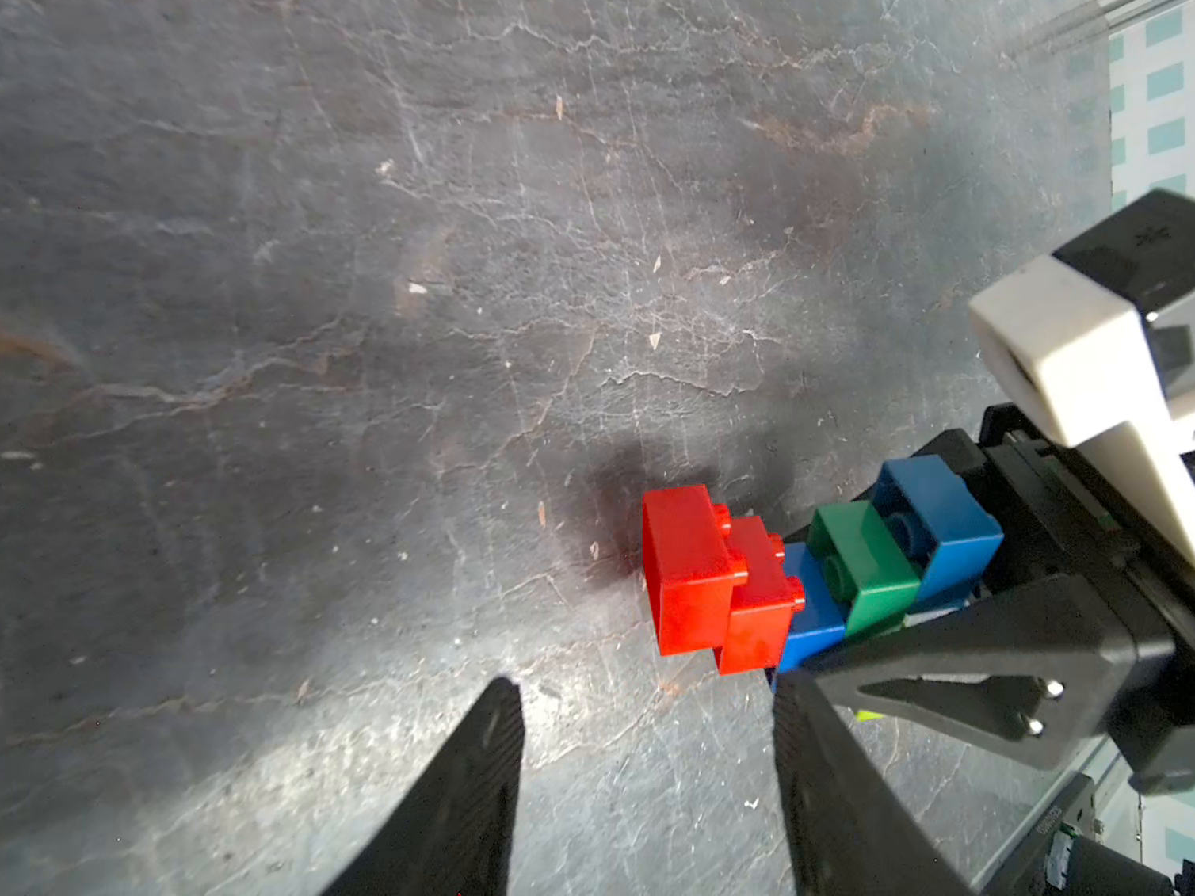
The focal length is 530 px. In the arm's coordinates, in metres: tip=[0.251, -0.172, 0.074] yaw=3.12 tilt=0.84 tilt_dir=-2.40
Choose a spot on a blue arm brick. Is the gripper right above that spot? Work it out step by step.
Blue arm brick: at (941, 522)
Where the gripper would land: (497, 620)
Offset right in the picture ≈ 0.108 m
Offset up in the picture ≈ 0.022 m
Picture right, in the arm's axes = (cos(yaw), sin(yaw)) = (cos(3.12), sin(3.12)) = (-1.000, 0.022)
Picture up, in the arm's axes = (-sin(yaw), cos(yaw)) = (-0.022, -1.000)
Move = offset right * picture right + offset up * picture up = 0.108 * (-1.000, 0.022) + 0.022 * (-0.022, -1.000) = (-0.108, -0.020) m
Goal = tip + move = (0.251, -0.172) + (-0.108, -0.020) = (0.143, -0.192) m
Length of the move = sqrt((-0.108)^2 + (-0.020)^2) = 0.110 m
Lined up (within 0.02 m)? 0.110 >= 0.02, so no
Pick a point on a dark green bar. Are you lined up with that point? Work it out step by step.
Dark green bar: at (861, 566)
Where the gripper would land: (497, 620)
Offset right in the picture ≈ 0.092 m
Offset up in the picture ≈ 0.010 m
Picture right, in the arm's axes = (cos(yaw), sin(yaw)) = (cos(3.12), sin(3.12)) = (-1.000, 0.022)
Picture up, in the arm's axes = (-sin(yaw), cos(yaw)) = (-0.022, -1.000)
Move = offset right * picture right + offset up * picture up = 0.092 * (-1.000, 0.022) + 0.010 * (-0.022, -1.000) = (-0.092, -0.008) m
Goal = tip + move = (0.251, -0.172) + (-0.092, -0.008) = (0.159, -0.180) m
Length of the move = sqrt((-0.092)^2 + (-0.008)^2) = 0.092 m
Lined up (within 0.02 m)? 0.092 >= 0.02, so no
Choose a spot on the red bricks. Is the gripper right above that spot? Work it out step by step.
Red bricks: at (708, 580)
Where the gripper would land: (497, 620)
Offset right in the picture ≈ 0.040 m
Offset up in the picture ≈ 0.012 m
Picture right, in the arm's axes = (cos(yaw), sin(yaw)) = (cos(3.12), sin(3.12)) = (-1.000, 0.022)
Picture up, in the arm's axes = (-sin(yaw), cos(yaw)) = (-0.022, -1.000)
Move = offset right * picture right + offset up * picture up = 0.040 * (-1.000, 0.022) + 0.012 * (-0.022, -1.000) = (-0.040, -0.011) m
Goal = tip + move = (0.251, -0.172) + (-0.040, -0.011) = (0.211, -0.183) m
Length of the move = sqrt((-0.040)^2 + (-0.011)^2) = 0.041 m
Lined up (within 0.02 m)? 0.041 >= 0.02, so no
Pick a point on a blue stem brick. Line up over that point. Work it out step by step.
Blue stem brick: at (811, 625)
Where the gripper would land: (497, 620)
Offset right in the picture ≈ 0.080 m
Offset up in the picture ≈ -0.006 m
Picture right, in the arm's axes = (cos(yaw), sin(yaw)) = (cos(3.12), sin(3.12)) = (-1.000, 0.022)
Picture up, in the arm's axes = (-sin(yaw), cos(yaw)) = (-0.022, -1.000)
Move = offset right * picture right + offset up * picture up = 0.080 * (-1.000, 0.022) + (-0.006) * (-0.022, -1.000) = (-0.080, 0.008) m
Goal = tip + move = (0.251, -0.172) + (-0.080, 0.008) = (0.171, -0.164) m
Length of the move = sqrt((-0.080)^2 + 0.008^2) = 0.080 m
Lined up before moving (within 0.02 m)? 0.080 >= 0.02, so no
